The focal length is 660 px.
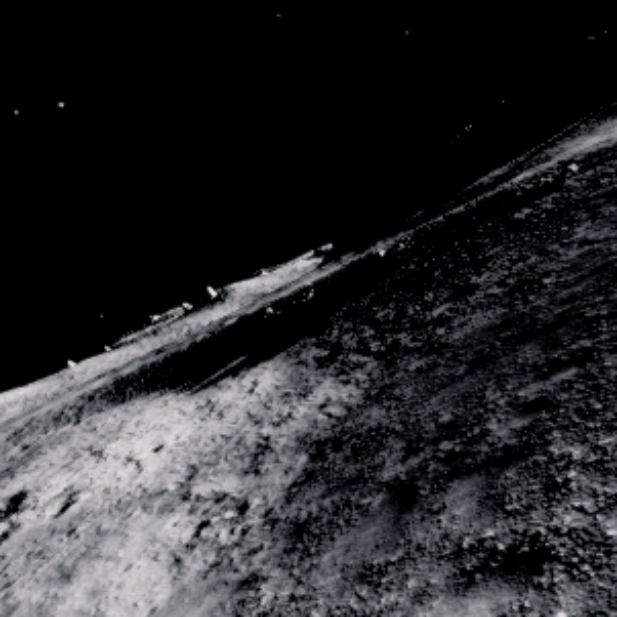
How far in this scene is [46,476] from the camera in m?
28.4

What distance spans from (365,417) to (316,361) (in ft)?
34.9

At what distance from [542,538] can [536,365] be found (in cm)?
471

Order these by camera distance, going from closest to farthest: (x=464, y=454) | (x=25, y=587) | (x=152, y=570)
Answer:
(x=464, y=454) → (x=152, y=570) → (x=25, y=587)

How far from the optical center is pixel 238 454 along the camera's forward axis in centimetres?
1810

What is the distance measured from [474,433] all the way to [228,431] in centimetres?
1391

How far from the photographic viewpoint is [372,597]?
6319 mm

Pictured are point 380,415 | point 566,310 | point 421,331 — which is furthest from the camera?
point 421,331

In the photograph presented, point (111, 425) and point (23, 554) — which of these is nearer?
point (23, 554)

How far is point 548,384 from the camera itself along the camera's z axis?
27.1 ft

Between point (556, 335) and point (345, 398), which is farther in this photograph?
point (345, 398)

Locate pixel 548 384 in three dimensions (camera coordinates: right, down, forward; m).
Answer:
(3.12, 0.99, 8.26)

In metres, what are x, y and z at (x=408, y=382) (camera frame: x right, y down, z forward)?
(2.24, 1.55, 14.32)

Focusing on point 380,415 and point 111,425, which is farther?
point 111,425

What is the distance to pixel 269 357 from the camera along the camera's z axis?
3133 cm

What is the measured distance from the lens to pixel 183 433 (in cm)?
2438

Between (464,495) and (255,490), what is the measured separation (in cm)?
801

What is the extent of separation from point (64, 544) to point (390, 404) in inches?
313

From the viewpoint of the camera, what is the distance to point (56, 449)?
35.7 meters

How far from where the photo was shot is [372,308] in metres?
27.5

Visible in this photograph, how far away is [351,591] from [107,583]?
719cm

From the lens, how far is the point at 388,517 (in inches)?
314

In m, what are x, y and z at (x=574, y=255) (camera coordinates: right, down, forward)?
(6.28, -1.22, 14.56)
